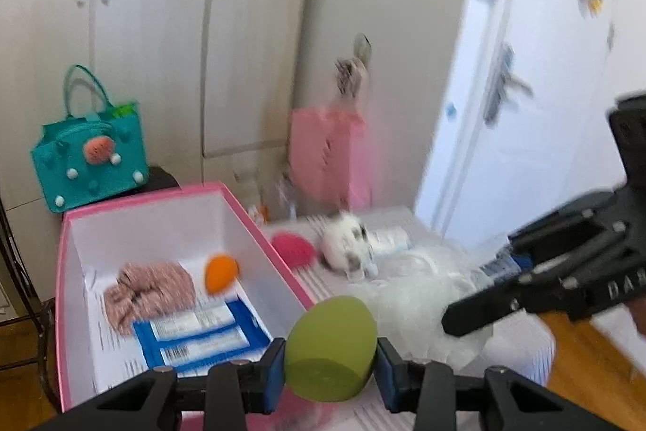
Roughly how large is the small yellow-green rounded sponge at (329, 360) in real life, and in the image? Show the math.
Actual size ≈ 4.5 cm
Edge pixels: (324, 402), (337, 297)
Apparent size = √((337 - 324)² + (402 - 297)²) = 106 px
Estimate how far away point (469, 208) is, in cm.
99.6
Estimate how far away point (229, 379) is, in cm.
9.4
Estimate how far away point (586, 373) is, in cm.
122.1
